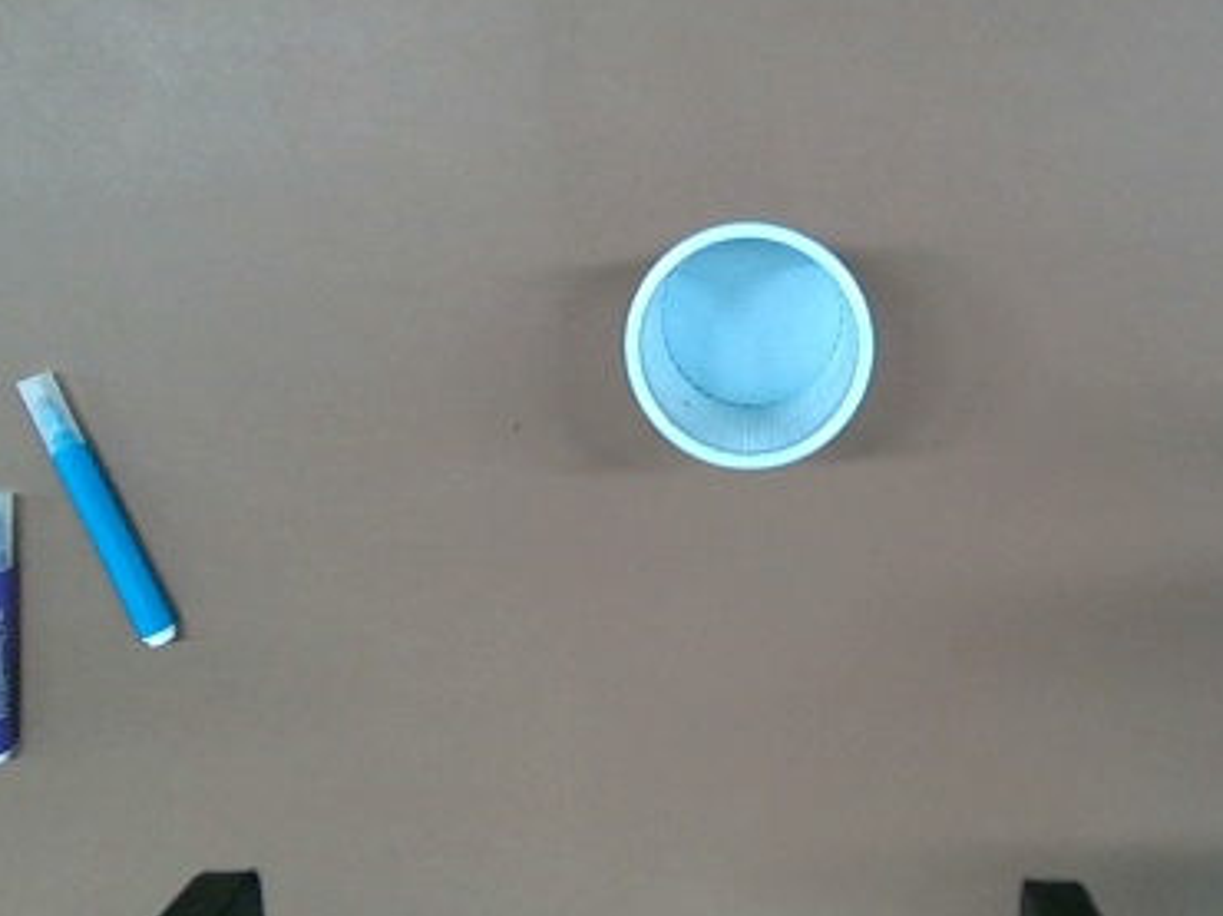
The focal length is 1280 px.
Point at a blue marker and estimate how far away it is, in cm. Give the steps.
Pixel: (104, 510)
Edges: (33, 374), (167, 643)
Size in pixels = sqrt((167 - 33)**2 + (643 - 374)**2) = 301 px
Physical size ~ 13.5 cm
Depth = focal length * physical size / size in pixels = 1280 * 13.5 / 301 = 57.4 cm
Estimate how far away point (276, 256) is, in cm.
55.6
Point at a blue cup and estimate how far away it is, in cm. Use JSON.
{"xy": [748, 342], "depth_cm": 55.5}
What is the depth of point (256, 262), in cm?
55.6
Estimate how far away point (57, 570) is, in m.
0.587
